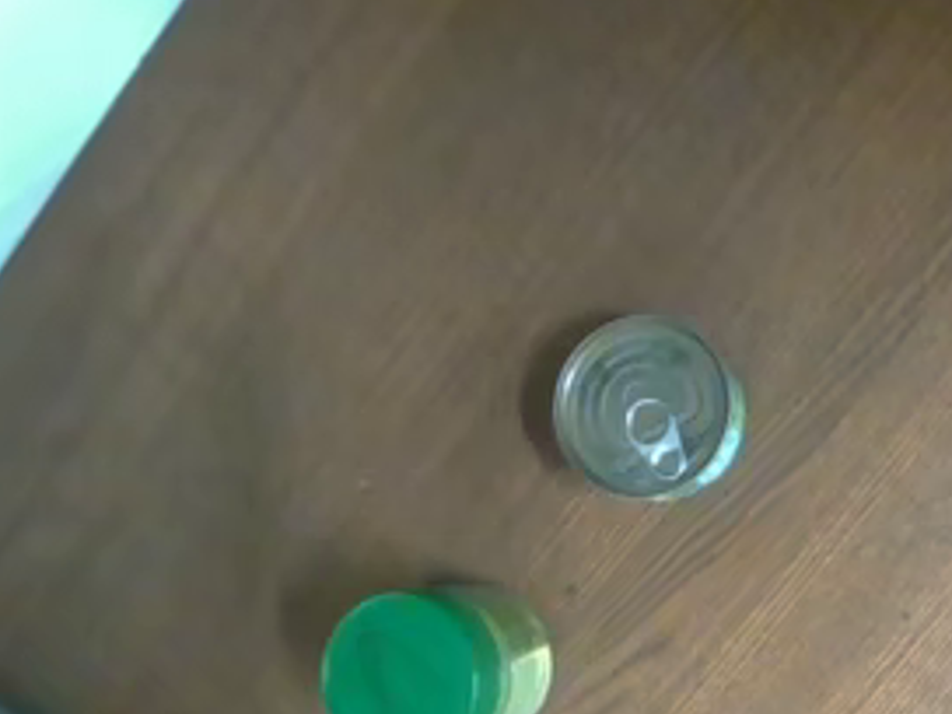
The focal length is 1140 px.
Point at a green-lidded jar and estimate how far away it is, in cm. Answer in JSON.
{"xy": [439, 652], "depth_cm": 42.3}
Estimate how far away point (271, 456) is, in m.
0.56
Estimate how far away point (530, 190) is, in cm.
53.1
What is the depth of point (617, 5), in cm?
53.1
